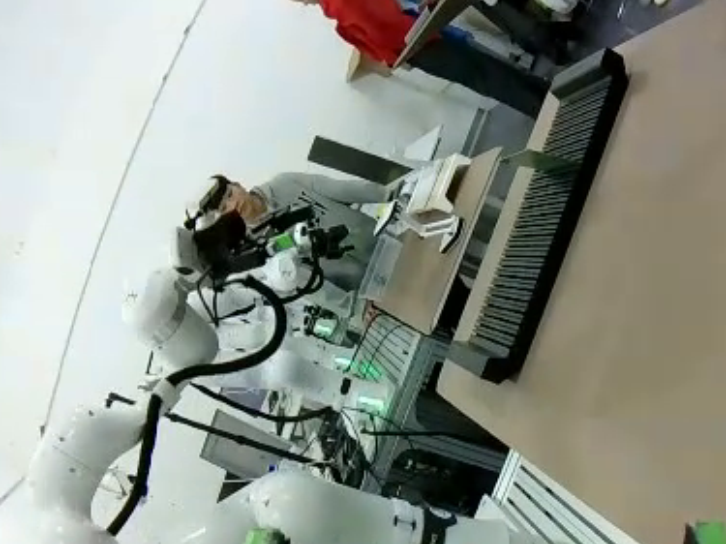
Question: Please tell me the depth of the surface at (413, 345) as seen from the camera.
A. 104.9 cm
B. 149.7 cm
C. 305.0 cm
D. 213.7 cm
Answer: D

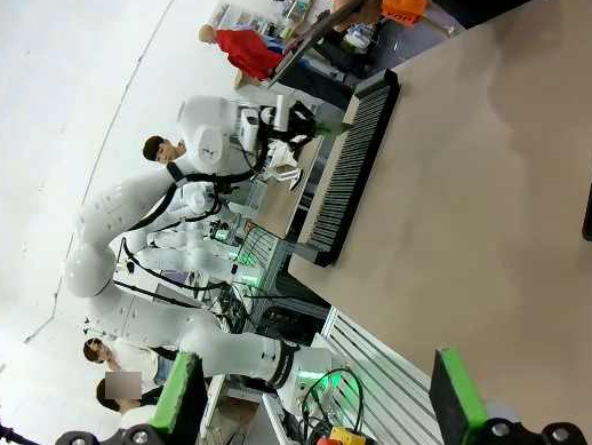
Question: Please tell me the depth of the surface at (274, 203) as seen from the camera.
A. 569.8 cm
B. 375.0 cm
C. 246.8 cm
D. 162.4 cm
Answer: C

